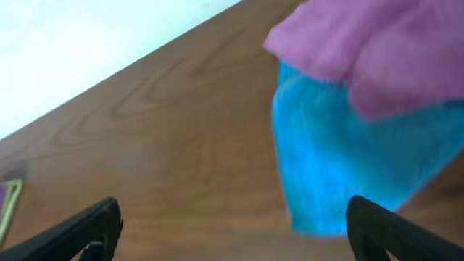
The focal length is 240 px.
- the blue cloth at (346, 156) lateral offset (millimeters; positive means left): -101
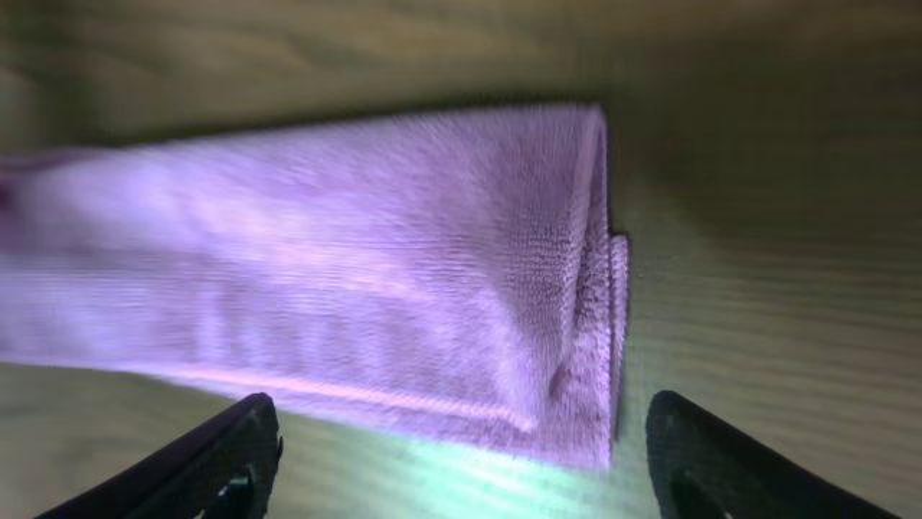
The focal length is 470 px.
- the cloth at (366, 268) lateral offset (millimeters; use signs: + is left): 34
